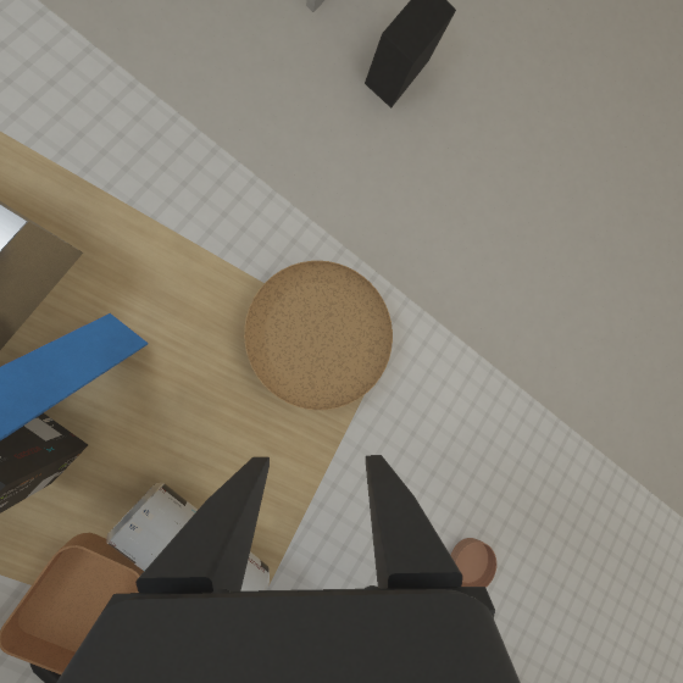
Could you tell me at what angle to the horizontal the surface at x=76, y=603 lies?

about 0 deg

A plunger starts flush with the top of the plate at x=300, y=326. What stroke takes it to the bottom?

about 1.7 cm

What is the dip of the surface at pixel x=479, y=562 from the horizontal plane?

about 1 deg

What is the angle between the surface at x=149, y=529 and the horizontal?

about 19 deg

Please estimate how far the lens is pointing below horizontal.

about 76 deg

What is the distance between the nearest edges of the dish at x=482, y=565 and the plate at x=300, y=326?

about 20.9 cm

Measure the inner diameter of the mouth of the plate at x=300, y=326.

about 14.9 cm

